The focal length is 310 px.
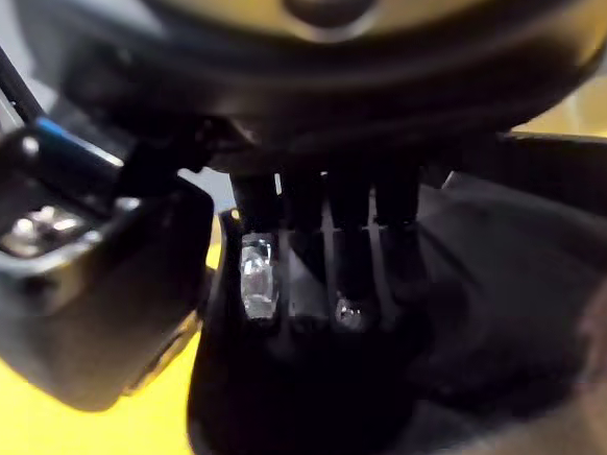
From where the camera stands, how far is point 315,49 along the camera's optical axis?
4.8 cm

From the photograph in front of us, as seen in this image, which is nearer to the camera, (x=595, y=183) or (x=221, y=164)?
(x=221, y=164)

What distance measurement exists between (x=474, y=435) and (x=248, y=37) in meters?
0.09

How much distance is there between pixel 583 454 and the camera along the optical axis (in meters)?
0.06

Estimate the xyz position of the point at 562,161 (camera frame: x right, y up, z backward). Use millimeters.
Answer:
(99, 25, -119)

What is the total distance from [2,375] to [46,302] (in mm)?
222

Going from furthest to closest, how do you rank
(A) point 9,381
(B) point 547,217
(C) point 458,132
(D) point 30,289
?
(A) point 9,381
(B) point 547,217
(C) point 458,132
(D) point 30,289

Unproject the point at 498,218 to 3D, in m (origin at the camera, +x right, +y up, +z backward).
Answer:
(0.083, 0.004, -0.132)

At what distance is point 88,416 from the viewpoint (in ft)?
0.41

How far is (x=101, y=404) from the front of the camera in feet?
0.20

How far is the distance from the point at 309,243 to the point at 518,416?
0.223ft

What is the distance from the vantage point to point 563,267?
0.10 metres

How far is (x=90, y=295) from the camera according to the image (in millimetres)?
51

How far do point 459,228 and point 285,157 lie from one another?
0.316 ft

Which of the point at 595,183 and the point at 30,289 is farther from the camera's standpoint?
the point at 595,183

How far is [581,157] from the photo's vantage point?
11.2 centimetres

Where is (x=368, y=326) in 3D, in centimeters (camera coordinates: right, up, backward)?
(2.0, -2.9, -9.1)

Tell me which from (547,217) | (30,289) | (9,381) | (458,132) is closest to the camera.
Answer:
(30,289)

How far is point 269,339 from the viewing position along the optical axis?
8.9 centimetres

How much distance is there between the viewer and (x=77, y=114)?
0.06 meters

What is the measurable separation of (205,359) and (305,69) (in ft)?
0.25
